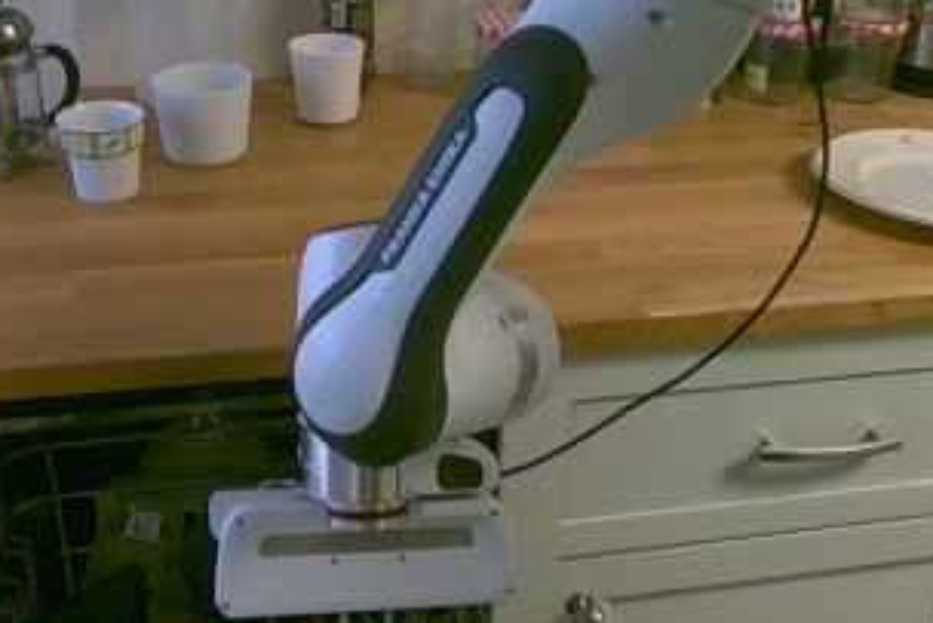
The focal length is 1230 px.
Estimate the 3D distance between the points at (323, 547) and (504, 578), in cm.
12.2
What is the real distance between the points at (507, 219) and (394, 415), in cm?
12.1
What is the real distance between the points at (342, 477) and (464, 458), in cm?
8.2
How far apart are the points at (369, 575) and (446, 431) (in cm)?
17.7
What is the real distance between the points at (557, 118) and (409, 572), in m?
0.348
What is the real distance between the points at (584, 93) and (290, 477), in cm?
34.2
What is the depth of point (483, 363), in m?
0.693
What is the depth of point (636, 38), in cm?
62.7
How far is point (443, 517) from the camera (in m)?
0.808
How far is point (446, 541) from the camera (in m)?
0.815
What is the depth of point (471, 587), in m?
0.815
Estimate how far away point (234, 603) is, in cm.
80.1
